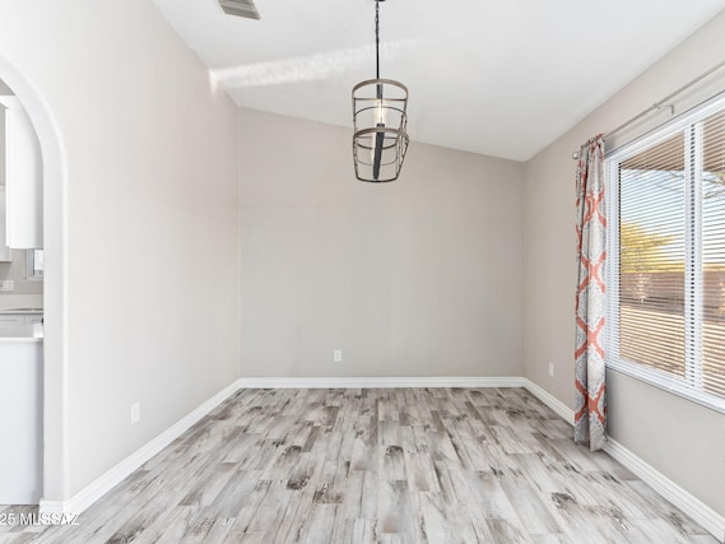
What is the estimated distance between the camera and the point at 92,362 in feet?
8.40

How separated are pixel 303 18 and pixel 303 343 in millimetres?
3305

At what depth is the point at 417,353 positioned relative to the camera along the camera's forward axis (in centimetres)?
511

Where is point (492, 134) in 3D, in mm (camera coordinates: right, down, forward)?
(1326, -1399, 4422)

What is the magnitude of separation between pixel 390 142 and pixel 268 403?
314 cm

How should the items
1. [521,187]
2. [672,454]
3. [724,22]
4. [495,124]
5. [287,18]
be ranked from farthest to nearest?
[521,187] → [495,124] → [287,18] → [672,454] → [724,22]

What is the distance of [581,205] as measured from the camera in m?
3.39

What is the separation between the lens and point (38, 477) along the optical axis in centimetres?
245

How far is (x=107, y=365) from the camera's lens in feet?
8.86

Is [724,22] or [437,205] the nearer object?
[724,22]

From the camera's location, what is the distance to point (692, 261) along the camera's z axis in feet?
8.06

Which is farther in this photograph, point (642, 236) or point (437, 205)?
point (437, 205)

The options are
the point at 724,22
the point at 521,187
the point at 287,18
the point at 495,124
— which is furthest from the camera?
the point at 521,187

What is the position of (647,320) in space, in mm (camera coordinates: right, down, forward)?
(1914, 325, 2879)

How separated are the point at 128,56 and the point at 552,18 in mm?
2668

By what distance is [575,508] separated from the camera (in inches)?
94.4

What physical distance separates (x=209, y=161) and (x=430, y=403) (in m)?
3.24

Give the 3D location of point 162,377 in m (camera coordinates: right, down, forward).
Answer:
(-1.51, 0.80, 3.37)

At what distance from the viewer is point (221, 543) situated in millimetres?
2134

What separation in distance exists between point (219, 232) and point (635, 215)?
3708mm

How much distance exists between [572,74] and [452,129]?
1.59 metres

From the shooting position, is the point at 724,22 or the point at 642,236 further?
the point at 642,236

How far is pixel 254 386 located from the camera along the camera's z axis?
5.08m
